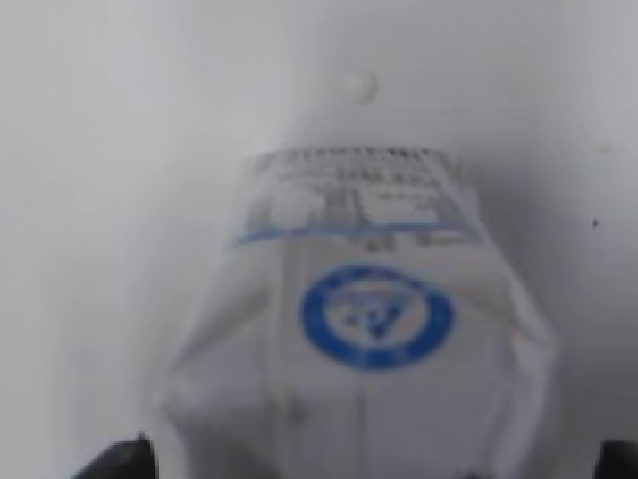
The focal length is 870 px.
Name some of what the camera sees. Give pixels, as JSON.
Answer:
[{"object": "milk", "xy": [365, 462]}]

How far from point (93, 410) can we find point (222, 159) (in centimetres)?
6.3

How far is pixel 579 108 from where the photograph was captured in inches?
6.87

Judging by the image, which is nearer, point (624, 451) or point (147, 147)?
point (624, 451)

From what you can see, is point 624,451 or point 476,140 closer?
point 624,451

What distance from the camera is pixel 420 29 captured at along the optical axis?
17.3 cm

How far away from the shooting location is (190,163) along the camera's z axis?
0.181 m

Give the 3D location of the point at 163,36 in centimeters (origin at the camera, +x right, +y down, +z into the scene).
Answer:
(-3.0, -4.0, 17.6)

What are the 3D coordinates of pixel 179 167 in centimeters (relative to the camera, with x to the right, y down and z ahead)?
(-2.8, -1.5, 18.1)

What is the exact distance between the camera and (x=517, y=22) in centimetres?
17.2

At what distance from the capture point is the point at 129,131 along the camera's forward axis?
0.180 m

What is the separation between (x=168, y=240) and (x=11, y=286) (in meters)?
0.035

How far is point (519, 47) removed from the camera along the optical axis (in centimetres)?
17.3

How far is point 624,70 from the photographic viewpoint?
0.173 m

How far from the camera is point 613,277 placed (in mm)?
181

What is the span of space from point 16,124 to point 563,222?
0.113 m

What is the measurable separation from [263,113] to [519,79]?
5.1 centimetres
